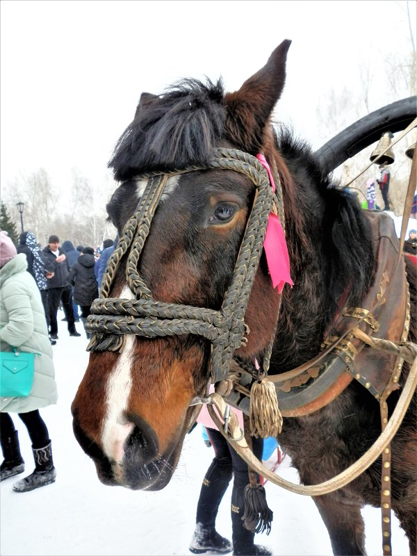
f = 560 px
### Estimate the distance from the camera to the black boot seen at (39, 471). [meters] Number only.
3.05

### How wide is the black boot seen at (39, 471), so I know how far to open the claw? [meters] Number only.
0.13

### Whats the length of the black boot seen at (39, 471)
[meters] Number only.
0.31

### Depth estimate for the black trousers seen at (221, 483), please. [meters] Number only.
2.40

